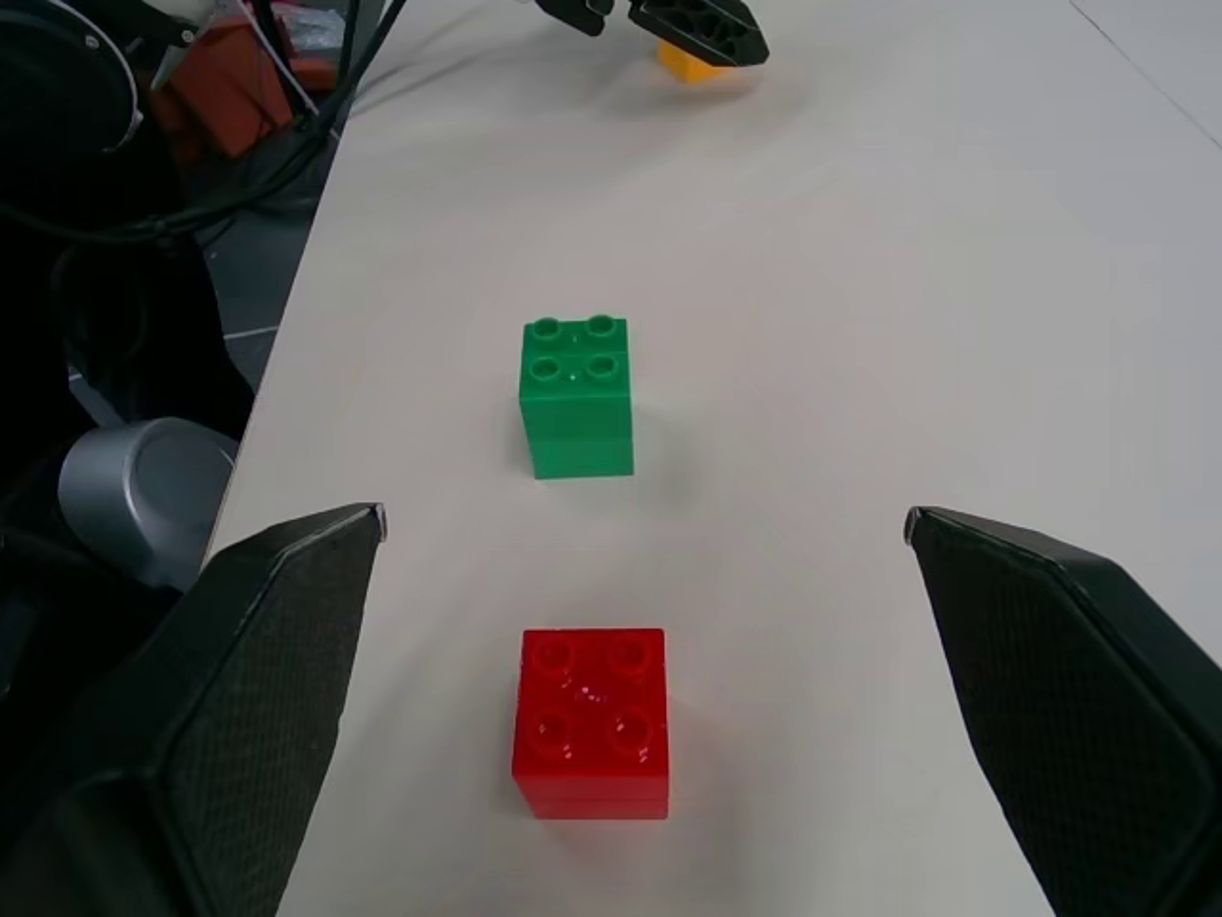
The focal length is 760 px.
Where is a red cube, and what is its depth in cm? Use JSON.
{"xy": [592, 746], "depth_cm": 13.7}
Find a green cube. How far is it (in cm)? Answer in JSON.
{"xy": [575, 390], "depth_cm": 19.1}
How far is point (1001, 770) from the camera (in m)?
0.078
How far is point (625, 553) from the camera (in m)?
0.208
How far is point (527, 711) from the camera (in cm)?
14.2
